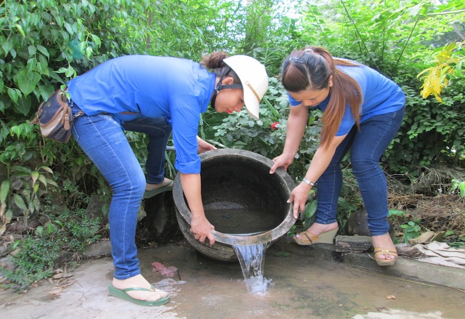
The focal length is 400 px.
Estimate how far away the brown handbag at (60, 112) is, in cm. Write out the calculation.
Opposite edges: (30, 123), (67, 92)
True size ≈ 26.1 cm
Apparent size = √((67 − 30)² + (123 − 92)²) = 48 px
Distance = focal length × true size ÷ apparent size = 400 × 26.1 ÷ 48 = 217.5 cm
